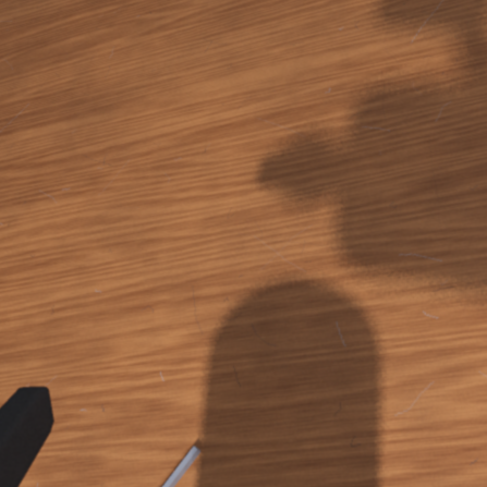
Input: How much more forward travel do the fingers need to be level with the spot at (242, 86) in centimeters? Answer in JSON.
Output: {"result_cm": 25.3}
Input: At what distance from the camera does the spot at (77, 125) appear in centimeters? Answer in JSON.
Output: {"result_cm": 34.3}
Input: Is the spot at (242, 86) on the gripper's right or left side? Answer in JSON.
Output: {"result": "left"}
Input: Quick one: lateral offset from the jaws to the spot at (77, 125) in centimeters? Answer in JSON. Positive means right.
Output: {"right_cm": -13.4}
